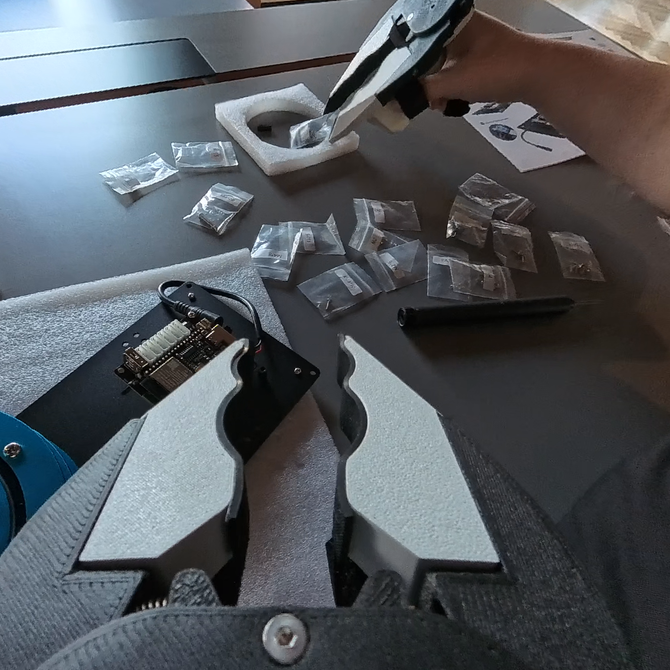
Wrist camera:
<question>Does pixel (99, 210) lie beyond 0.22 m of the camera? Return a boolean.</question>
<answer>True</answer>
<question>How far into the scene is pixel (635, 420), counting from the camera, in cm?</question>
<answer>31.4 cm.</answer>
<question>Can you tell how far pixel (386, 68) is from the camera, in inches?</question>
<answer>15.2 in.</answer>
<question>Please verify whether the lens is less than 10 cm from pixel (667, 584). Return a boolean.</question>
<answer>False</answer>
